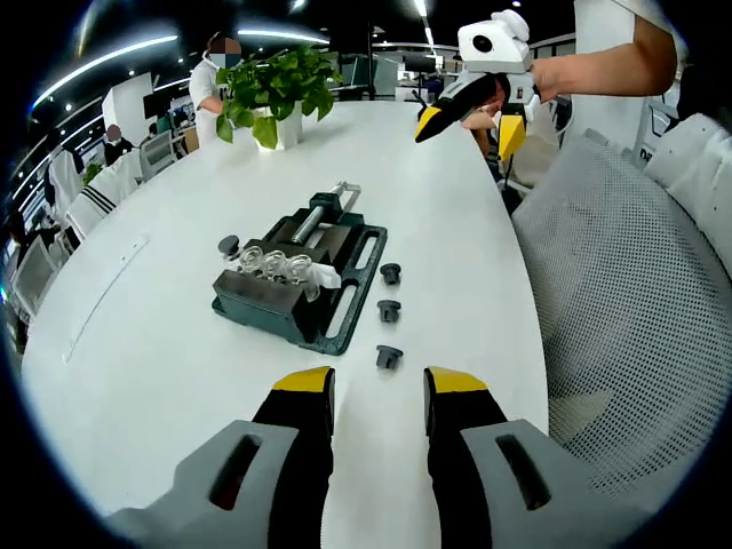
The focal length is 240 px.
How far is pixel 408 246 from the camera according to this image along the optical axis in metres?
0.262

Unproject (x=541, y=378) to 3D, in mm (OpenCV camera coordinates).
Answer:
(132, 88, 147)

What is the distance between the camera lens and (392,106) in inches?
45.89

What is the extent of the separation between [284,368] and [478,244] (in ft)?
0.781

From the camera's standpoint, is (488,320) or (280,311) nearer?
(280,311)

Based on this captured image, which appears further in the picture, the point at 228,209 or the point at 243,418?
the point at 228,209

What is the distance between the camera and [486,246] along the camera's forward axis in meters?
0.262

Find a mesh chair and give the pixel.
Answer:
[618,297]

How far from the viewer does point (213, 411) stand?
0.129 meters

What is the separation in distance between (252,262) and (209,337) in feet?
0.290

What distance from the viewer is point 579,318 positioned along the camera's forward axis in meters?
0.170

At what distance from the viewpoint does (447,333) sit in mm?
184

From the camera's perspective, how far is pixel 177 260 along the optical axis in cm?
25.4

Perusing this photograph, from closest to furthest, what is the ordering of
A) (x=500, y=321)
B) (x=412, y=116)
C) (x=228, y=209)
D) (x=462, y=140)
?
(x=500, y=321), (x=228, y=209), (x=462, y=140), (x=412, y=116)

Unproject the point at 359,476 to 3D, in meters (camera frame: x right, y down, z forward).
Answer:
(-0.010, 0.128, 0.108)

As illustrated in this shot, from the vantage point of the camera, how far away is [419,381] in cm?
15.6

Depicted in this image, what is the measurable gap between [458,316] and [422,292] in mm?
39

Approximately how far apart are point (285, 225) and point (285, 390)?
198mm
